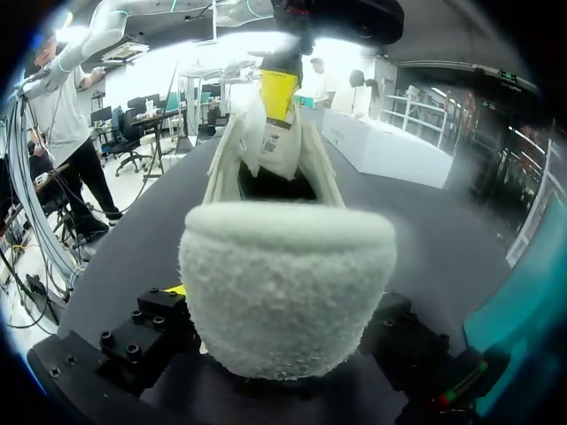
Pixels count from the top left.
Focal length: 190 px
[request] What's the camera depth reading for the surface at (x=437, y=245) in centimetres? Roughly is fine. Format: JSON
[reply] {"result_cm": 18}
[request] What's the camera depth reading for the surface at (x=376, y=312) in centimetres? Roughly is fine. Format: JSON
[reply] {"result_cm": 6}
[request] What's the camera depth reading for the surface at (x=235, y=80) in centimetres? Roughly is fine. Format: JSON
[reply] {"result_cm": 244}
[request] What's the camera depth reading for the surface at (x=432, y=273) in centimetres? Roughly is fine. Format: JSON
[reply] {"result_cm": 15}
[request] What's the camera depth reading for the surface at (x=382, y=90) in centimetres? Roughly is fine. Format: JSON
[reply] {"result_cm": 342}
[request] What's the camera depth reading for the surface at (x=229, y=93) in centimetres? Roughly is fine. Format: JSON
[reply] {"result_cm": 302}
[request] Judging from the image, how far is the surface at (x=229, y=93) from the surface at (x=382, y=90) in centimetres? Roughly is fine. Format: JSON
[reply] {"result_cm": 369}
